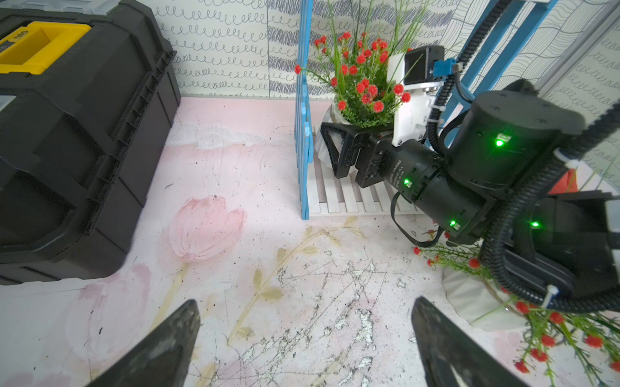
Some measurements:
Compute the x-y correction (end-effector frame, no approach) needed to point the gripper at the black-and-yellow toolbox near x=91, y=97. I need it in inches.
left by 9.6 and up by 2.5
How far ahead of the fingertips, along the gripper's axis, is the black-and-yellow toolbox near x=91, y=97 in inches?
8.0
